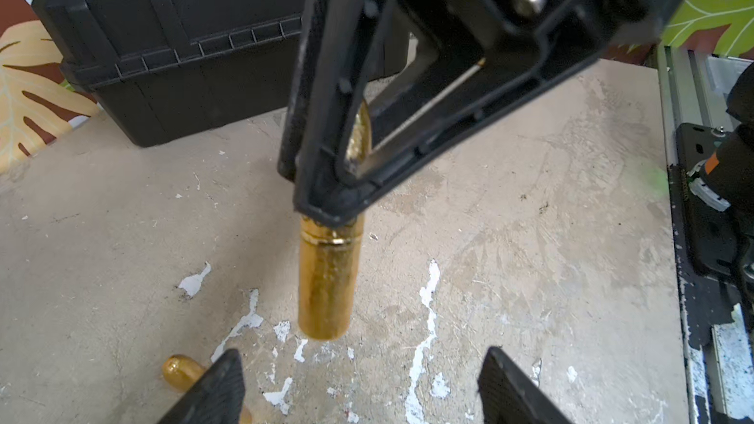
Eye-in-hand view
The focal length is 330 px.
**Question:** Before grasping the lipstick at pixel (329, 285), what lateral and vertical alignment move is needed, in cm? Tell me briefly.
**Answer:** 1.1 centimetres left and 1.8 centimetres up should do it.

**Question:** depth from camera for the lipstick at pixel (329, 285)
Use cm. Tell me briefly.
**Answer:** That's 9.8 centimetres.

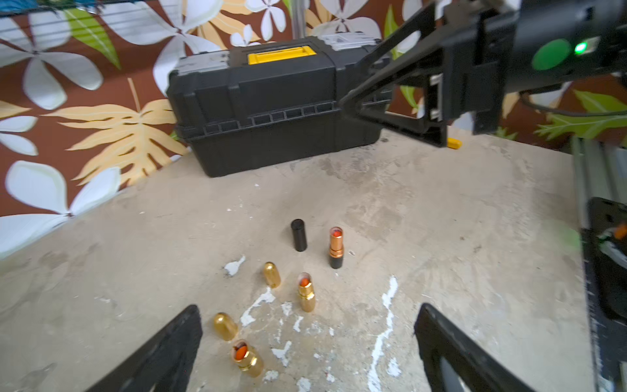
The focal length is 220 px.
**Question:** depth from camera for the uncapped lipstick at pixel (335, 247)
Use cm. Tell me briefly.
**Answer:** That's 27.6 centimetres.

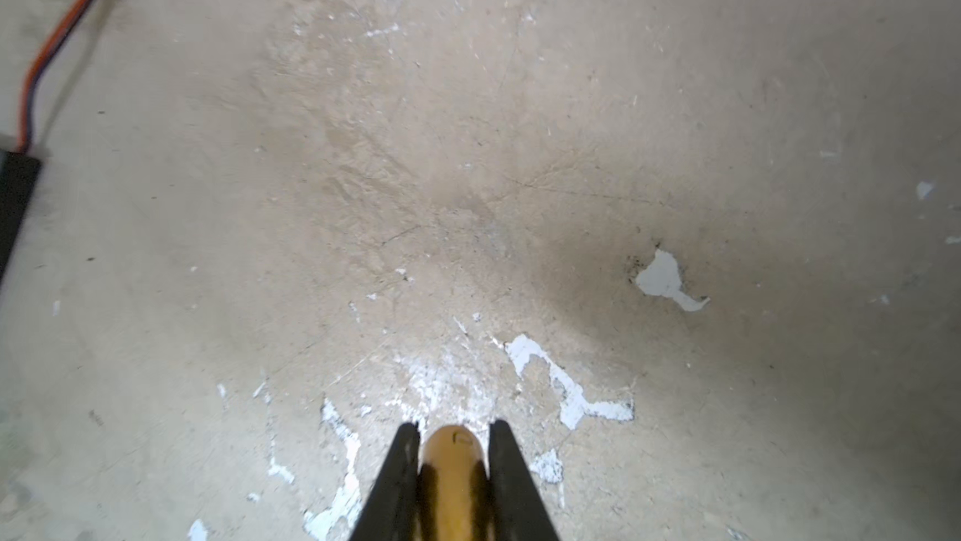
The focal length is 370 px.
**Question:** depth from camera for the cap at pixel (453, 474)
Use cm. Tell me briefly.
**Answer:** That's 7.7 centimetres.

